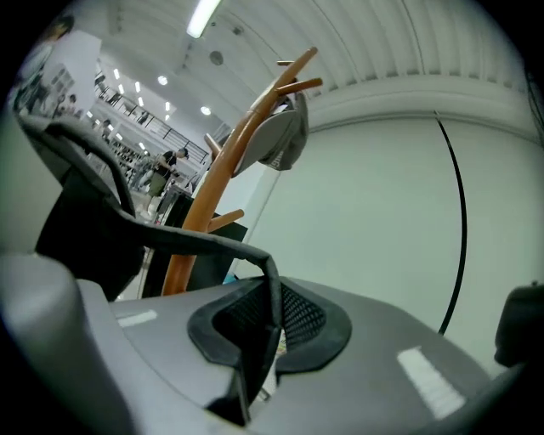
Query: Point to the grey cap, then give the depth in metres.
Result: <280, 140>, 0.20 metres
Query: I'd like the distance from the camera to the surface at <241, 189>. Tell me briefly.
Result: 1.65 metres.
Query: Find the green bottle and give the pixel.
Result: I can't tell, because I don't see any green bottle.
